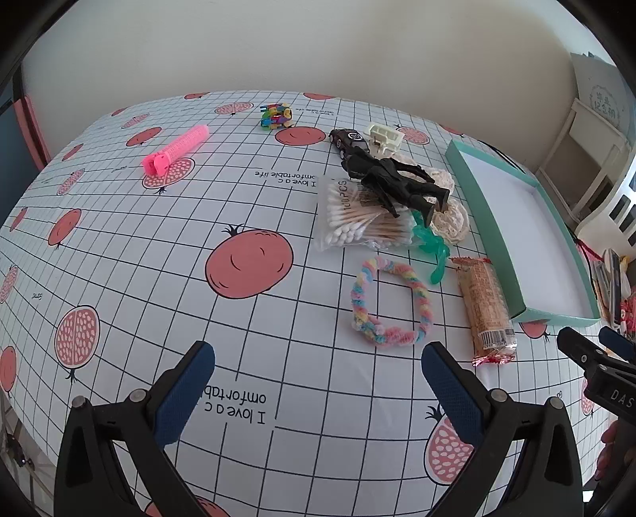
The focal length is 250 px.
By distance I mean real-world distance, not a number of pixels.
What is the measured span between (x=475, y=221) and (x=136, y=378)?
1.204 feet

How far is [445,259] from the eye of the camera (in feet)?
0.632

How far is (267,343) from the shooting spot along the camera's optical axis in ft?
0.520

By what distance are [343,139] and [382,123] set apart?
162 mm

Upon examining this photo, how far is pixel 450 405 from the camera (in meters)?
0.073

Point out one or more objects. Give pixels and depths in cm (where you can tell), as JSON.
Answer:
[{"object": "snack bar", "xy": [487, 308], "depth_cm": 15.6}, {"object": "green clip", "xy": [431, 249], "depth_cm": 20.1}, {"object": "pink hair roller", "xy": [177, 151], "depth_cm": 24.6}, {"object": "black toy car", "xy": [350, 141]}, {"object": "pastel braided ring", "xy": [392, 302]}, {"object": "empty teal box lid", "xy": [469, 167]}]

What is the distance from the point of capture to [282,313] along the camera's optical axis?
0.560ft

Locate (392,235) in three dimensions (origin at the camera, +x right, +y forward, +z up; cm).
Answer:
(6.3, 19.5, 3.1)

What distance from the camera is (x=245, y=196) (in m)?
0.229

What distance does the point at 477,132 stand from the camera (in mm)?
427

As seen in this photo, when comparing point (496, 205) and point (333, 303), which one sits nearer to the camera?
point (333, 303)

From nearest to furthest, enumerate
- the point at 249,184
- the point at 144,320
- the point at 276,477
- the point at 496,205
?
the point at 276,477
the point at 144,320
the point at 249,184
the point at 496,205

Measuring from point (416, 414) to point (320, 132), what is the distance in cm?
35.8

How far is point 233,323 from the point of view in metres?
0.163

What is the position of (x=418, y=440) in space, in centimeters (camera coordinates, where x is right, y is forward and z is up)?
(7.0, 12.9, -11.5)

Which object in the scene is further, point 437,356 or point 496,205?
point 496,205

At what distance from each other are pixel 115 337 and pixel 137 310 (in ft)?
0.104

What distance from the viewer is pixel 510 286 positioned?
17.1cm
